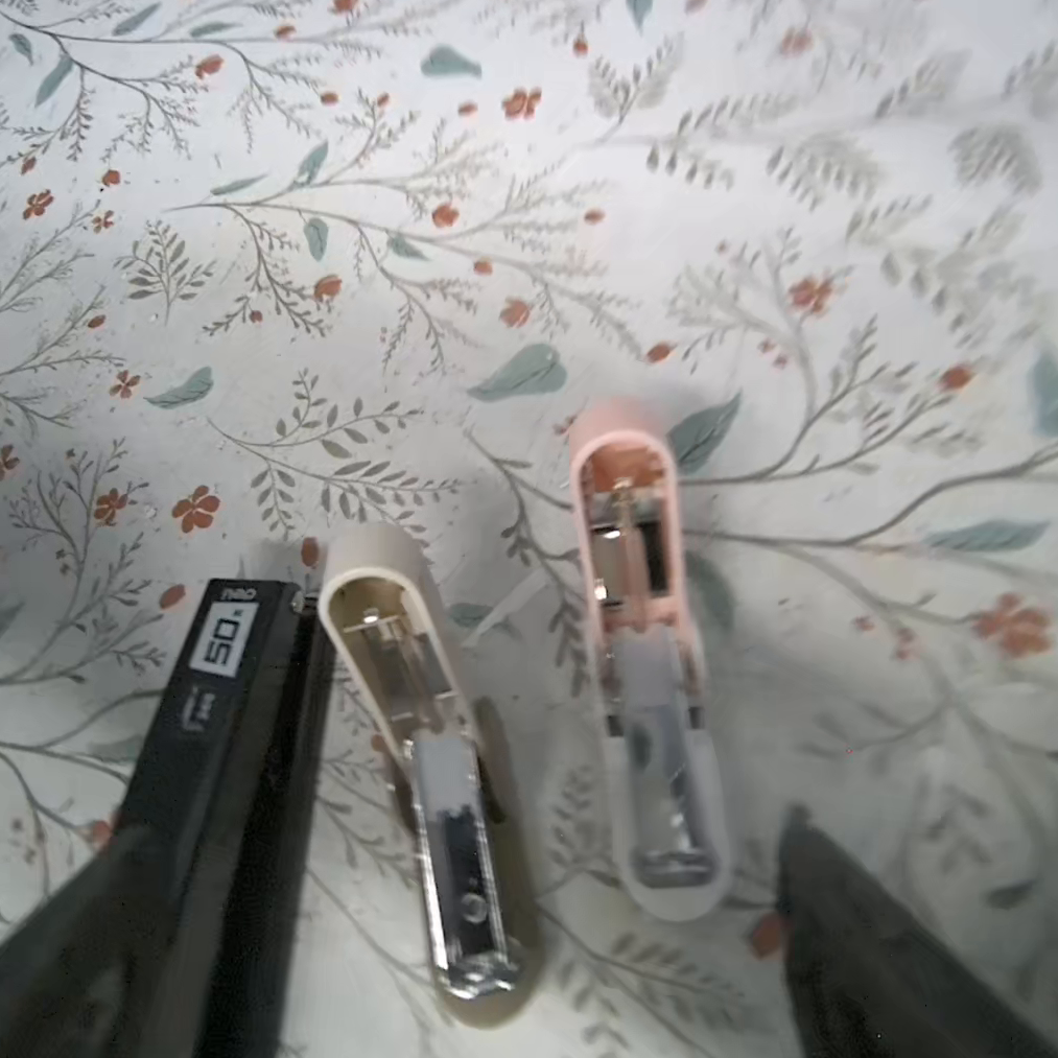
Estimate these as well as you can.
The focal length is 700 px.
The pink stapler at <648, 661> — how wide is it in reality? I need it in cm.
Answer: 2.6 cm
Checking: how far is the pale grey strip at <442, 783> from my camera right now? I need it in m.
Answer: 0.171 m
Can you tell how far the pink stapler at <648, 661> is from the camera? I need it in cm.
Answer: 16.9 cm
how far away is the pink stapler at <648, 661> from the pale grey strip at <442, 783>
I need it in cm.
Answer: 5.7 cm
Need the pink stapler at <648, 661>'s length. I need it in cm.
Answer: 11.1 cm
